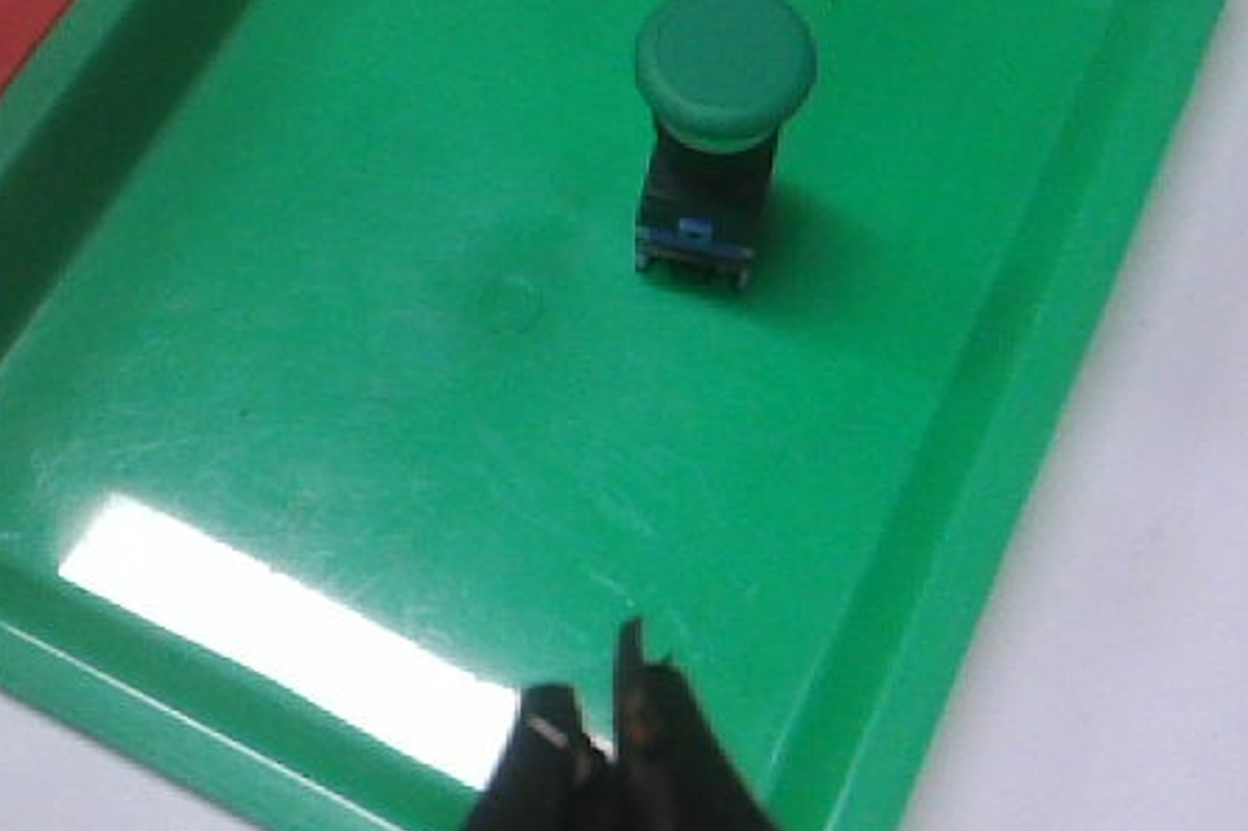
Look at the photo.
How wide does the green button measure?
3.8 centimetres.
Compute the depth of the green button in camera coordinates.
29.1 centimetres.
